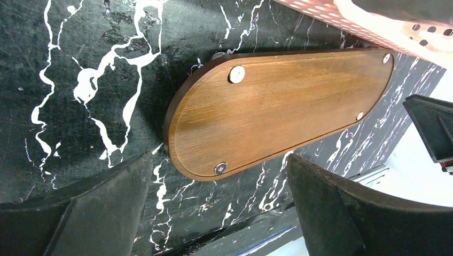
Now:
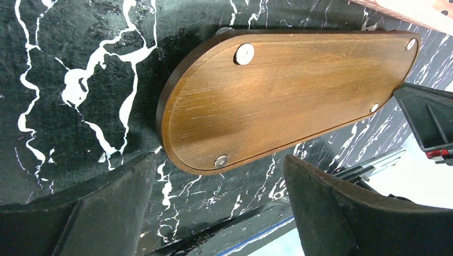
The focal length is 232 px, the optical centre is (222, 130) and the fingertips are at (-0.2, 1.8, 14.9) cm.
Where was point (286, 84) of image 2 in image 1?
[274, 98]
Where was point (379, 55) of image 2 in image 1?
[357, 69]
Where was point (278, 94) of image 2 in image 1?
[268, 107]
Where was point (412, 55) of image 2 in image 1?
[389, 67]
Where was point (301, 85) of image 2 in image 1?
[288, 98]
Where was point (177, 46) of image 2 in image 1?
[178, 54]
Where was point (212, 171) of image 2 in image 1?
[212, 177]
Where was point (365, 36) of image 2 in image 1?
[342, 53]
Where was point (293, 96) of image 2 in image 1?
[282, 108]
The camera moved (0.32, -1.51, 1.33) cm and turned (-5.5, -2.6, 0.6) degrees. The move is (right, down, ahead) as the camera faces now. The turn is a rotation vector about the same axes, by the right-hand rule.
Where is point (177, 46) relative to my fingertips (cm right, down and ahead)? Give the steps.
Same point in image 1: (178, 54)
Lens distortion: small
Corrected for the turn = (178, 54) rotated by (5.5, 2.6, -0.6) degrees = (186, 30)
Disparity in y = 30 − 46 = -16 px
Pixels from centre = 30 − 130 = -100 px
Depth = (focal length × move down − pixels from centre × move ahead) / disparity = (232 × (-1.51) − (-100) × 1.33) / (-16) = (-350.32 − (-133)) / (-16) = -217.32 / (-16) = 13.6 cm
Right of the camera = (x − centre x) × depth / focal length = (177 − 222) × 13.6 / 232 = -2.6 cm
Down from the camera = (y − centre y) × depth / focal length = (46 − 130) × 13.6 / 232 = -4.9 cm
From the fingertips = (right, down, depth) − fingertips = (-2.6, -4.9, 13.6) − (-0.2, 1.8, 14.9) = (-2.4, -6.7, -1.3) cm
Between the fingers? no
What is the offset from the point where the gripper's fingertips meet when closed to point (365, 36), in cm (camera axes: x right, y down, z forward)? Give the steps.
Same point in image 1: (342, 53)
Lens distortion: small
Corrected for the turn = (342, 53) rotated by (5.5, 2.6, -0.6) degrees = (360, 24)
Disparity in y = 24 − 36 = -12 px
Pixels from centre = 24 − 130 = -106 px
Depth = (focal length × move down − pixels from centre × move ahead) / disparity = (232 × (-1.51) − (-106) × 1.33) / (-12) = (-350.32 − (-140.98)) / (-12) = -209.34 / (-12) = 17.4 cm
Right of the camera ≈ 10.9 cm
Down from the camera ≈ -7.2 cm
From the fingertips = (right, down, depth) − fingertips = (10.9, -7.2, 17.4) − (-0.2, 1.8, 14.9) = (11.1, -9.0, 2.5) cm
Between the fingers? no
